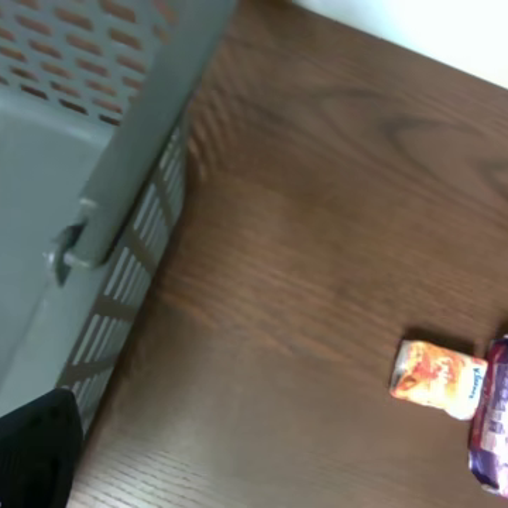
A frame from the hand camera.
fingertips to the basket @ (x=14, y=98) along approach axis:
0.35 m
required lateral move for the basket:
left
Hand cam up/down from the gripper's centerline for the basket:
up
